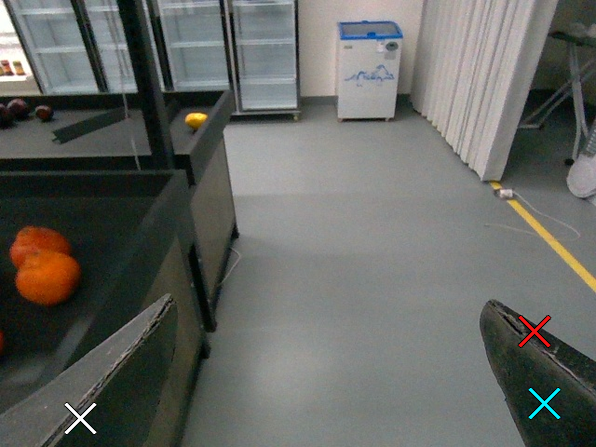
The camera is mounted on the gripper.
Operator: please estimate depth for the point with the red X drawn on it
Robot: Approximately 3.3 in.
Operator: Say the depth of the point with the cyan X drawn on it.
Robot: 3.1 in, roughly.
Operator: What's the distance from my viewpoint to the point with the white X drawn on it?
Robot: That's 2.5 in.
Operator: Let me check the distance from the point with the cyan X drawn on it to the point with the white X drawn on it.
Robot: They're about 3.6 in apart.
